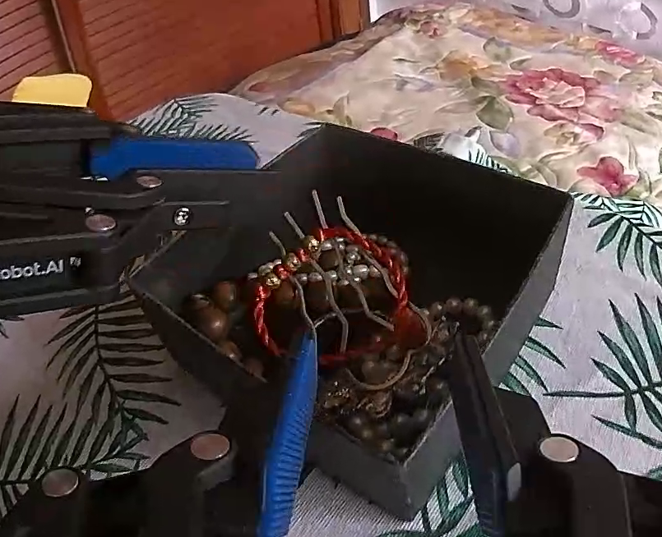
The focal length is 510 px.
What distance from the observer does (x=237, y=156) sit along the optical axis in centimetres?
17.9

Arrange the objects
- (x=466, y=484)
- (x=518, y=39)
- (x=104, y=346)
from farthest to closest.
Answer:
(x=518, y=39)
(x=104, y=346)
(x=466, y=484)

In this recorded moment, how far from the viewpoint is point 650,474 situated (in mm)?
148

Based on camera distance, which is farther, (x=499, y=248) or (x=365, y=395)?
(x=499, y=248)

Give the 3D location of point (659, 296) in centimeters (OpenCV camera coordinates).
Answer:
(15.3, 1.6, 20.3)

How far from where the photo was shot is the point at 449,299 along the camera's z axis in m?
0.220

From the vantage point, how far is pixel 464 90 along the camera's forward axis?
0.954m

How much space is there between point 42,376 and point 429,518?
195mm

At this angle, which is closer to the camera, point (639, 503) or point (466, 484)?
point (639, 503)

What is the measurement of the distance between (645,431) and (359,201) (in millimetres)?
168

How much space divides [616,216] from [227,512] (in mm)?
253

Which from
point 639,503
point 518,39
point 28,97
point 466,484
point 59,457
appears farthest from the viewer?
point 518,39

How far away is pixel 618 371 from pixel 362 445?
123 mm

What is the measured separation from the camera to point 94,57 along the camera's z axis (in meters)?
0.805

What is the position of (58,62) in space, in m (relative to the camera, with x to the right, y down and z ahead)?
(-0.511, -0.361, 0.778)

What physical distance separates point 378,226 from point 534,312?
8.9cm

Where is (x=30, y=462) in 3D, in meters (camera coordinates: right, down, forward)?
(-0.139, 0.091, 0.190)

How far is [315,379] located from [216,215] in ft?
0.196

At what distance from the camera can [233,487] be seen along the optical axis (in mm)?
78

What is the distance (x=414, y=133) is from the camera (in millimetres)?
855

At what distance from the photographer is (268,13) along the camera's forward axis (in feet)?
3.593

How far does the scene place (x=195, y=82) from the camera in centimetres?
102.1
